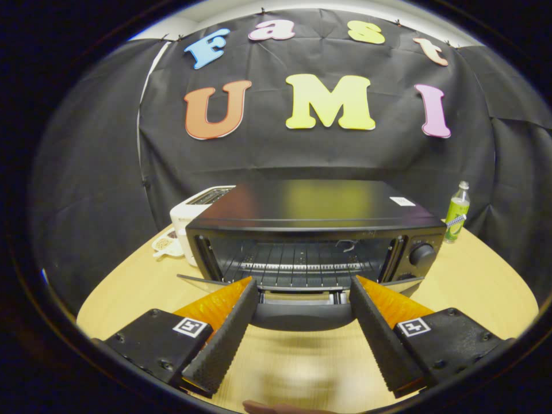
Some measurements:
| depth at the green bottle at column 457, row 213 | 29.7 cm. |
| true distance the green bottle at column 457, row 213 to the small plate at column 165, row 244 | 81.3 cm. |
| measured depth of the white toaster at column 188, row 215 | 33.7 cm. |
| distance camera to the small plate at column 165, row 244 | 46.7 cm. |
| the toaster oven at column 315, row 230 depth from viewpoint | 18.6 cm. |
